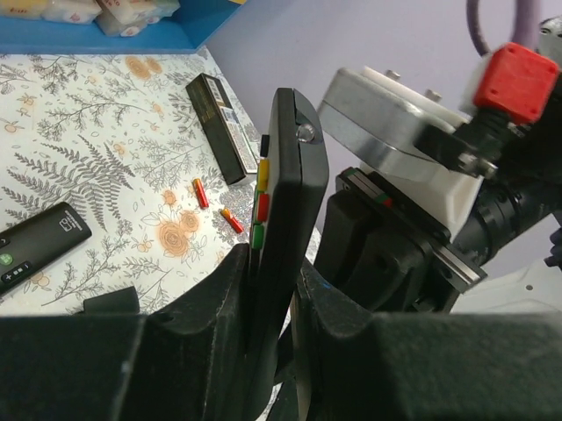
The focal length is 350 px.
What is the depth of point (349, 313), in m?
0.078
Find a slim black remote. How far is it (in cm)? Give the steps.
Position in the image: (33, 243)
Edge pixels: (20, 224), (46, 265)
Span in the image = √((46 - 20)² + (265 - 224)²) = 49 px
Physical span ≈ 3.8 cm
Distance = focal length · physical span / span in the image = 350 · 3.8 / 49 = 27.1 cm
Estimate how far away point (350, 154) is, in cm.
71.0
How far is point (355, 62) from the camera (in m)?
0.648
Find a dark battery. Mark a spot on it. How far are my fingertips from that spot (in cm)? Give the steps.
Where the fingertips would meet: pixel (270, 255), depth ≈ 14.9 cm
Dark battery: pixel (226, 138), depth ≈ 53.8 cm
Forward = object depth - fingertip depth = 53.8 - 14.9 = 38.9 cm
Right of the fingertips ≈ -7.2 cm
Down from the fingertips ≈ -13.6 cm
Total distance = √(forward² + right² + down²) = √(38.9² + (-7.2)² + (-13.6)²) = 41.8 cm
